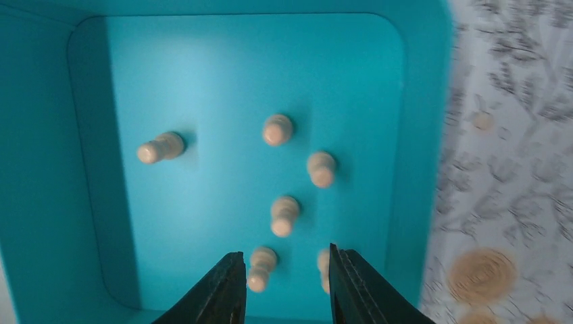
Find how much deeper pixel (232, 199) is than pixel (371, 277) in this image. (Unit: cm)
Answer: ~10.2 centimetres
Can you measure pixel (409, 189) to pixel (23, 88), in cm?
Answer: ~19.4 centimetres
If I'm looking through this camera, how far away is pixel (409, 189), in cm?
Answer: ~14.8 centimetres
